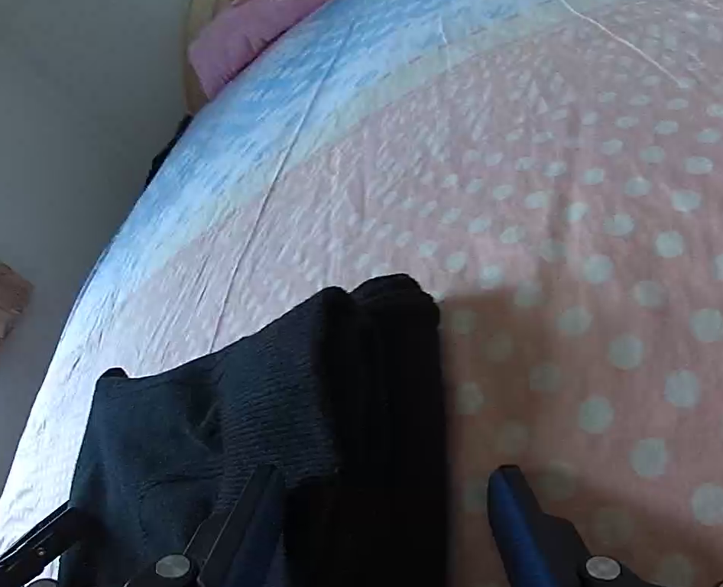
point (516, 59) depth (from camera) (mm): 275
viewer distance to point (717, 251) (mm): 107
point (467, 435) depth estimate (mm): 132
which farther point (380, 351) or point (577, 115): point (577, 115)
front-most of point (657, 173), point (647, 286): point (647, 286)
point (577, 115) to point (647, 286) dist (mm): 111
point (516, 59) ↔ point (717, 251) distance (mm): 221
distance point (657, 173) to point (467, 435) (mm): 114
